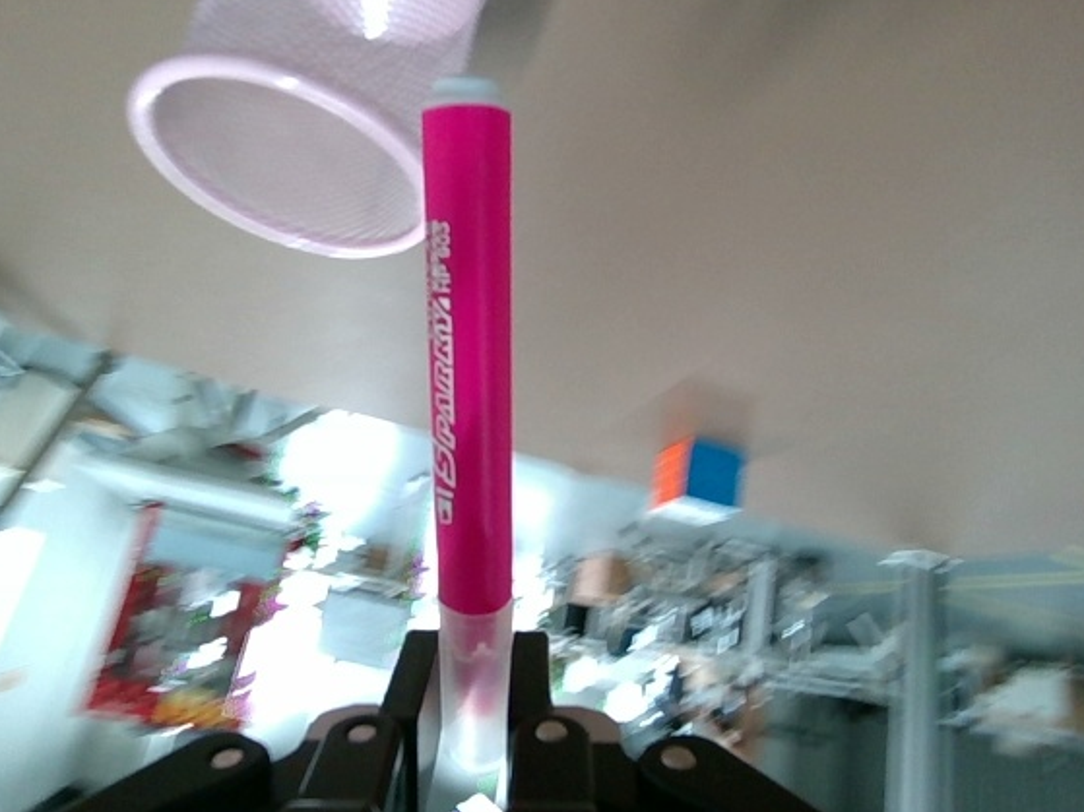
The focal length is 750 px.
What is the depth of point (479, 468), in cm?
13.3
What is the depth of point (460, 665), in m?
0.145
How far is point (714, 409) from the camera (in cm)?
60.3
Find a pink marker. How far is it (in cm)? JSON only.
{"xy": [466, 124], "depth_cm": 11.5}
